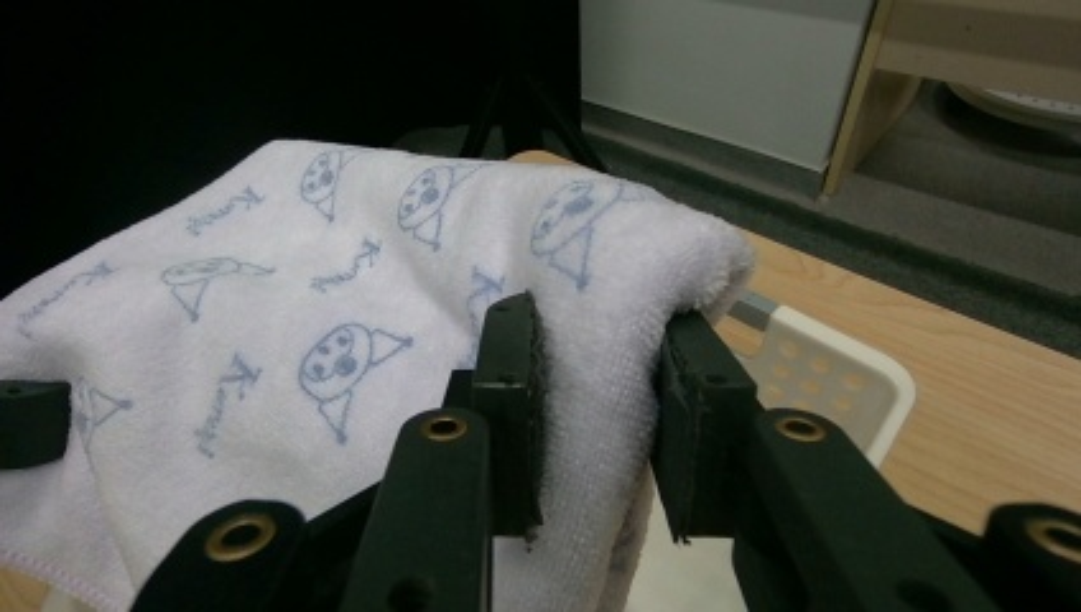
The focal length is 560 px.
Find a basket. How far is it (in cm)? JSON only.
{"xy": [827, 371], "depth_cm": 24.9}
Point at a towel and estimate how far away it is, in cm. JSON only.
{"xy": [307, 332], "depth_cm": 13.0}
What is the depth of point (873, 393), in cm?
23.5
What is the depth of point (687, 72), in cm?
135.2
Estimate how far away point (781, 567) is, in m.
0.065
